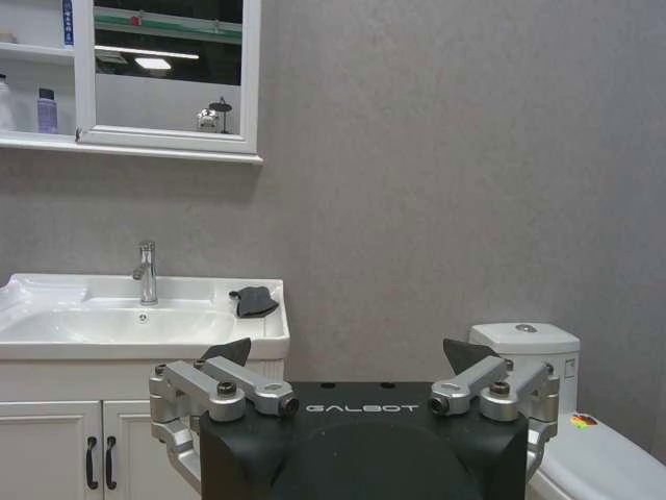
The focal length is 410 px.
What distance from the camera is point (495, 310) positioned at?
4.892 feet

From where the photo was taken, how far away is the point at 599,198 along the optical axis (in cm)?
149.1

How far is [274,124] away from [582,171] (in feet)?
3.683

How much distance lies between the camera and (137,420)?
87.4cm

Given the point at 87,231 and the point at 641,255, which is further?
the point at 641,255

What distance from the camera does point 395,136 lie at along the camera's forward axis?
1343mm

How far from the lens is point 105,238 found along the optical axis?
124.3cm

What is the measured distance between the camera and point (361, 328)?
1423mm

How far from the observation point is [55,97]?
111.9cm

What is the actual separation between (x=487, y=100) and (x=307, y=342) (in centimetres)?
103.4

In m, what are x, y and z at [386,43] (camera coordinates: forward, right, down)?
(1.295, 0.196, -0.678)

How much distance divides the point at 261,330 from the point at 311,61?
2.750ft

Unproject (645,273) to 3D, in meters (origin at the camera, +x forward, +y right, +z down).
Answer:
(1.568, 1.257, 0.076)

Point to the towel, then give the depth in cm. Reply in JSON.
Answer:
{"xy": [253, 301], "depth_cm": 116.7}

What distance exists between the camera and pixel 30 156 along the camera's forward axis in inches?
46.26

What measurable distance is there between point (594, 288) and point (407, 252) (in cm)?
77.5
